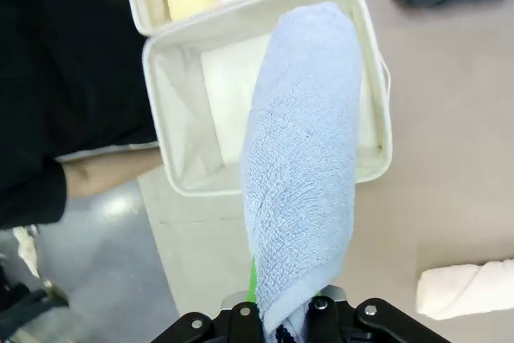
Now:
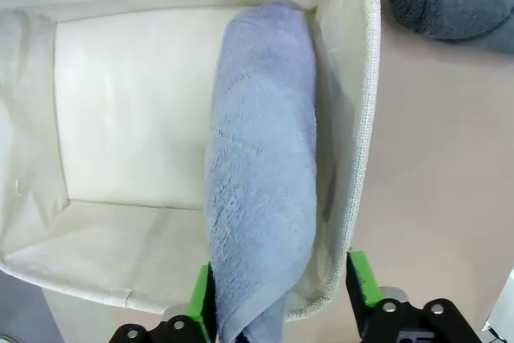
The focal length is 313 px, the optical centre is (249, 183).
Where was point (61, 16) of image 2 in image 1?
[203, 47]
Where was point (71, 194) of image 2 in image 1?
[224, 160]
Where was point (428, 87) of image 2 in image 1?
[442, 40]
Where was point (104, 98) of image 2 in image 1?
[241, 93]
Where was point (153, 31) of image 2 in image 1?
[264, 47]
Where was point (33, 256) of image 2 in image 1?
[205, 184]
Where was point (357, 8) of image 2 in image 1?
[354, 3]
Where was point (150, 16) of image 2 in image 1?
[259, 39]
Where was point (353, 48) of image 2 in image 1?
[360, 23]
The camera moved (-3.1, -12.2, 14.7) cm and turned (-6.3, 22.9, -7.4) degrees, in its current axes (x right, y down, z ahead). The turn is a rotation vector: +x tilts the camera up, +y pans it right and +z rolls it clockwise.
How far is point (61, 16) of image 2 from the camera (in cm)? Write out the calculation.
Same point in image 1: (203, 47)
Lens distortion: too large to triangulate
Depth ≈ 22.6 cm
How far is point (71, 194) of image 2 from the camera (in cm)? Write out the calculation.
Same point in image 1: (224, 160)
Lens distortion: too large to triangulate
Depth ≈ 31.3 cm
